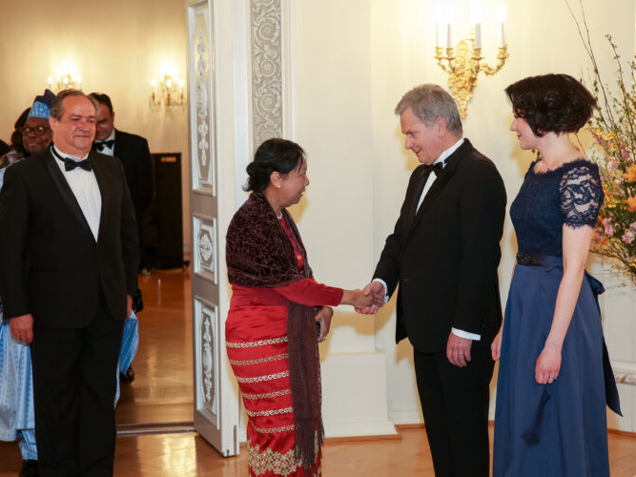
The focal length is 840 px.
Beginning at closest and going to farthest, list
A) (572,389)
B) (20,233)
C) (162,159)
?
(572,389)
(20,233)
(162,159)

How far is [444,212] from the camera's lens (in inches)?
127

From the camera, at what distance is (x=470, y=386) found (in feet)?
10.6

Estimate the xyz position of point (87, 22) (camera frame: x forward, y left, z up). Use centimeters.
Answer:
(1323, 361, 338)

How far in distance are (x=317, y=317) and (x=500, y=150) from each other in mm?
2341

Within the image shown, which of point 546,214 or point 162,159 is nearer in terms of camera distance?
point 546,214

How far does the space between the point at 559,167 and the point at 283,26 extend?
2.36 metres

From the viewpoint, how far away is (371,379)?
16.8ft

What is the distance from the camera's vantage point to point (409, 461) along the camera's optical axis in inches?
184

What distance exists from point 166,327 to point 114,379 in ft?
15.0

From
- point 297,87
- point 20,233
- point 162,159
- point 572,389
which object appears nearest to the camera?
point 572,389

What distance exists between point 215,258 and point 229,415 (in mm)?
886

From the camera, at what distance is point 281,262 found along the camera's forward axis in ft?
10.7

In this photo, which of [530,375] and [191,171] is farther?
[191,171]

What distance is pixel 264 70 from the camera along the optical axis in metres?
4.81

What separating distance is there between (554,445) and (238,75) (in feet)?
9.10

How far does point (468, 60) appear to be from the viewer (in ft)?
17.1

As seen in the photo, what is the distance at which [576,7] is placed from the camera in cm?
517

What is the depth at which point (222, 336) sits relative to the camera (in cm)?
480

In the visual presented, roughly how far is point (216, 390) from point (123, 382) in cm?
197

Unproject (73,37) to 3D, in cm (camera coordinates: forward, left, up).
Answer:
(1318, 380, 313)

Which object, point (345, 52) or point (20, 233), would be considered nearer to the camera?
point (20, 233)

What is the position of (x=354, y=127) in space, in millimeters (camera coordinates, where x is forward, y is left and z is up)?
(5024, -217, 664)
